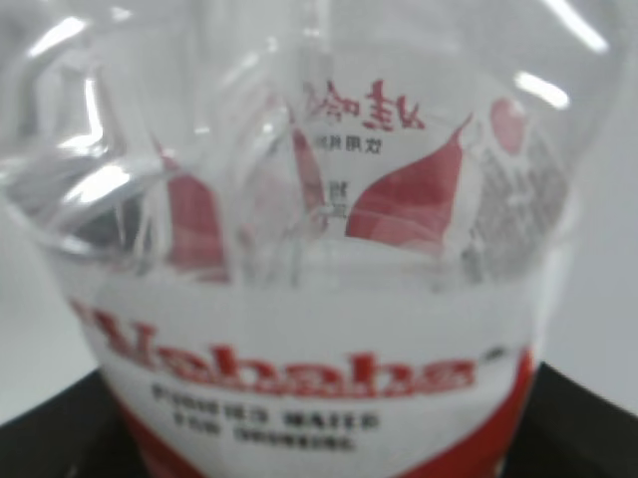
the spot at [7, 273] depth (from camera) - 28.0 cm
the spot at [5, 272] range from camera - 27.9 cm
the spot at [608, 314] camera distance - 33.5 cm
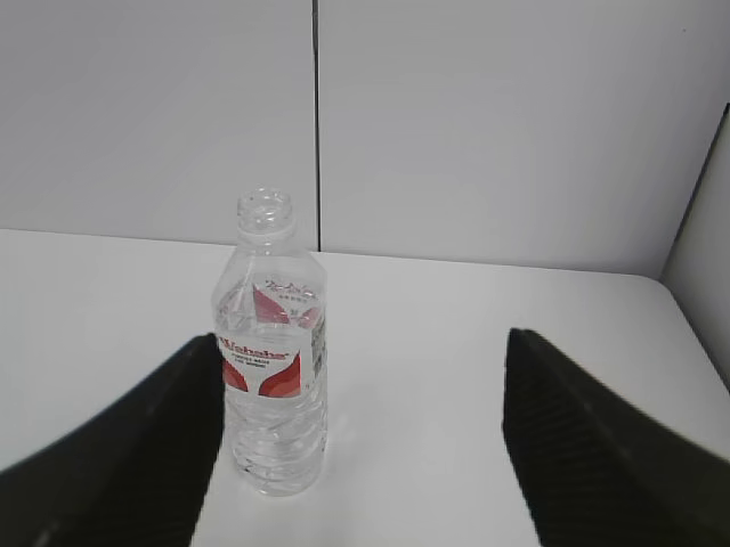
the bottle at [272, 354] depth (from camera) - 31.0 cm
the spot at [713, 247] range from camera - 55.6 cm
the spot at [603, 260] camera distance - 62.8 cm
